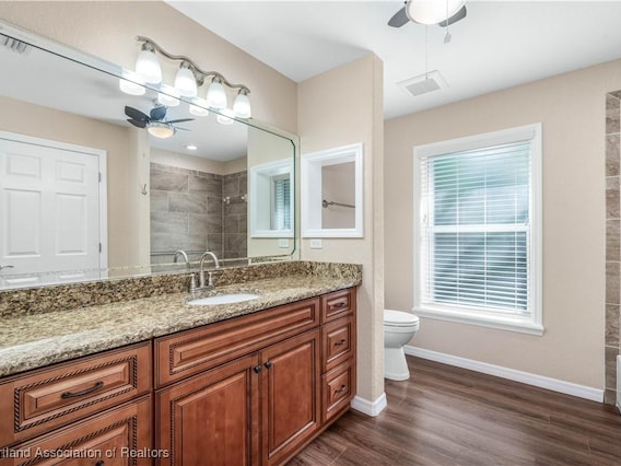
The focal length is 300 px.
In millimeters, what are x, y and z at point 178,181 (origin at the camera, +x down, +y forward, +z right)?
(-311, 1806, -785)

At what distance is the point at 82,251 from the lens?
1399mm

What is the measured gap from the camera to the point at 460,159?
2784 millimetres

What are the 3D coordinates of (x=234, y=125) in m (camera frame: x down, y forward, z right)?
(-0.74, 2.05, -0.52)

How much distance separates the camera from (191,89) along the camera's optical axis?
5.64 feet

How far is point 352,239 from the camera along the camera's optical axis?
2.14 metres

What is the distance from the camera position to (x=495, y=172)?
260 centimetres

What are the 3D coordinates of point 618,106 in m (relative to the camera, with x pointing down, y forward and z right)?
(-0.90, 2.05, 2.20)

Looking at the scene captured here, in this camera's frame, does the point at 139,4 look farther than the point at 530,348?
No

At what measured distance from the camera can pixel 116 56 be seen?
1470 mm

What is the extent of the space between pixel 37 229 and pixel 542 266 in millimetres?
3207

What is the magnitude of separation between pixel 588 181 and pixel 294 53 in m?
2.36

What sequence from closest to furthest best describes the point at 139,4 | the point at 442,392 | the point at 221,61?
1. the point at 139,4
2. the point at 221,61
3. the point at 442,392

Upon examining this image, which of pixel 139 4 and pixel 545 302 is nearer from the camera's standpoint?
pixel 139 4

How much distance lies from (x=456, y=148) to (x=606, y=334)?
72.6 inches

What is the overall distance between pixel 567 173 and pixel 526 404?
5.78ft

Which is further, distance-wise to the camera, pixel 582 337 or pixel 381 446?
pixel 582 337

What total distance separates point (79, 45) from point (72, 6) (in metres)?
0.16

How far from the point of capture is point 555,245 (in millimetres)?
2292

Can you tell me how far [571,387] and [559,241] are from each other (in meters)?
1.12

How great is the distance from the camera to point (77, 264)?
138 centimetres

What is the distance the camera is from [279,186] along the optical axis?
239 centimetres

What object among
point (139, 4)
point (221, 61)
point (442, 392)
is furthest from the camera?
point (442, 392)
